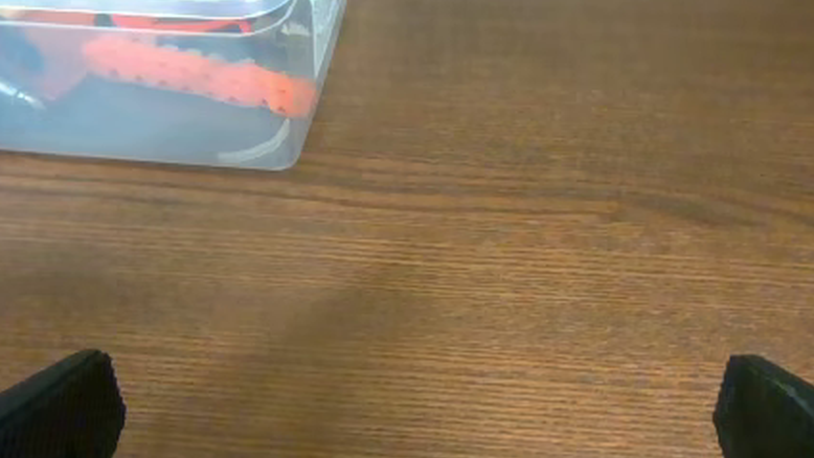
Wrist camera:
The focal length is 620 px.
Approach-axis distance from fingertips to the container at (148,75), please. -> 6.1 inches
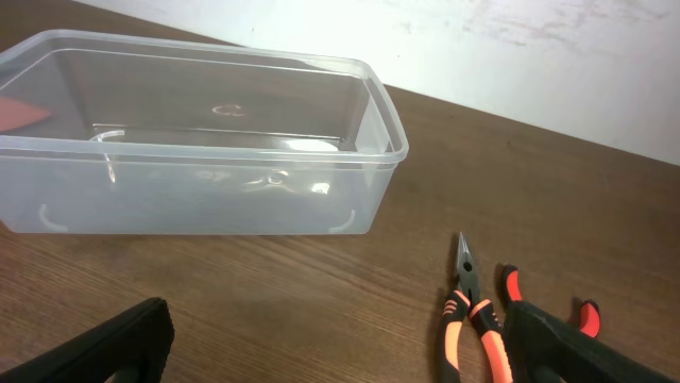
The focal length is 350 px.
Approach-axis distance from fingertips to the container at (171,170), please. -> 5.8 inches
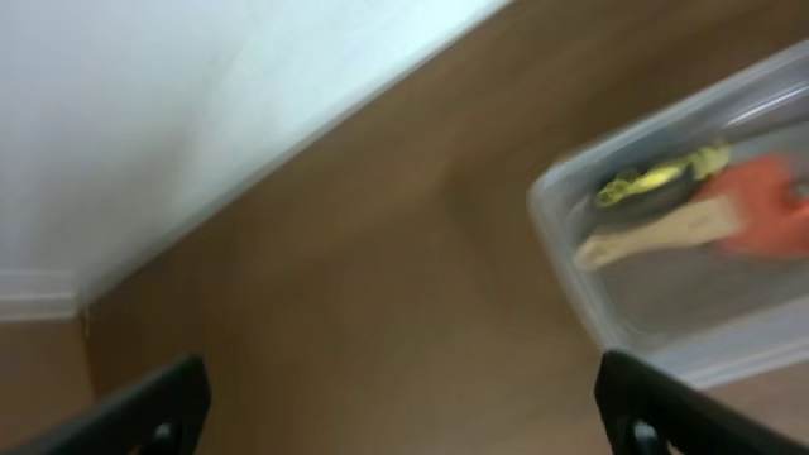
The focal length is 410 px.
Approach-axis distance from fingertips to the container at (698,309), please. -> 8.8 inches
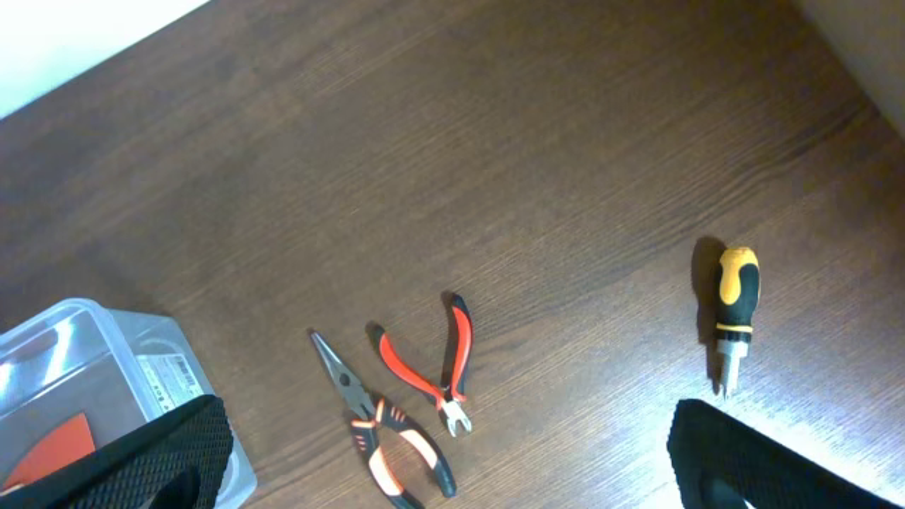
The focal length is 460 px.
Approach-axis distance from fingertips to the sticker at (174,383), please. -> 7.1 inches
